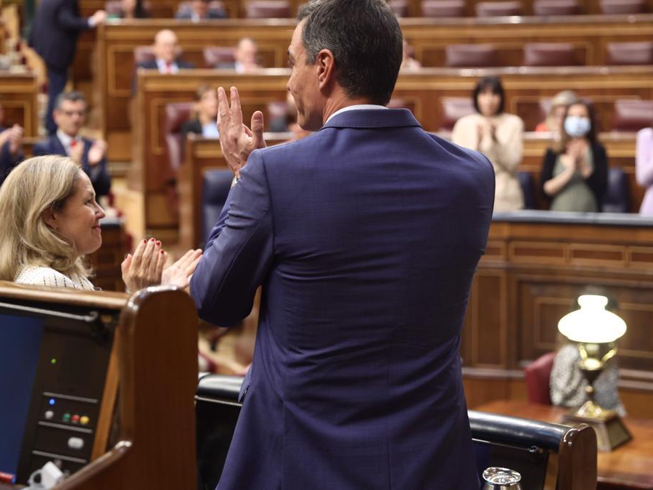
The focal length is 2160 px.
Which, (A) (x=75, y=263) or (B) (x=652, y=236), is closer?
(A) (x=75, y=263)

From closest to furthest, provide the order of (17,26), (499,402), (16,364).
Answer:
(16,364) < (499,402) < (17,26)

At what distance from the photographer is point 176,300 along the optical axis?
284 centimetres

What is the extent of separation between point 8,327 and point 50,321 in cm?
11

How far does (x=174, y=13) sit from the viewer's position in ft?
66.5

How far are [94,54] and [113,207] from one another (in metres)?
6.81

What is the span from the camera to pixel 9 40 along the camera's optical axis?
75.6 ft

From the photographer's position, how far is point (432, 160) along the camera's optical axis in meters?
3.08

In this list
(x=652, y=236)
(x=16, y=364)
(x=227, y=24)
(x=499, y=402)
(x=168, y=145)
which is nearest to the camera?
(x=16, y=364)

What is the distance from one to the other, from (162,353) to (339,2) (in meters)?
0.58

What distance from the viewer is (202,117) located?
1390 cm

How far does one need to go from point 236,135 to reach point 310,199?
0.51 m

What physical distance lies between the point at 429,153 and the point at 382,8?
0.22 metres

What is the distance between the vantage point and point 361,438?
9.76 ft

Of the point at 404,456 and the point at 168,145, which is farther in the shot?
the point at 168,145

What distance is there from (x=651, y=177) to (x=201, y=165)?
9.88ft

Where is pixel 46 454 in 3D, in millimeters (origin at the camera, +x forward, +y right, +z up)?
(2817, -365, -273)

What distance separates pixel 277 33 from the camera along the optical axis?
17.6 metres

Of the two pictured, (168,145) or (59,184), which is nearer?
(59,184)

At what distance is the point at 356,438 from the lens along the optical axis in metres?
2.97

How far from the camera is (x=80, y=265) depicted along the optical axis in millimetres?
4305

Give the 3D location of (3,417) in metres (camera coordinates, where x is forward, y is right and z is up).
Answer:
(2.93, -0.44, -0.23)

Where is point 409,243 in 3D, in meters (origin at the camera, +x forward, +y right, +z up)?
(2.99, 0.11, 0.00)
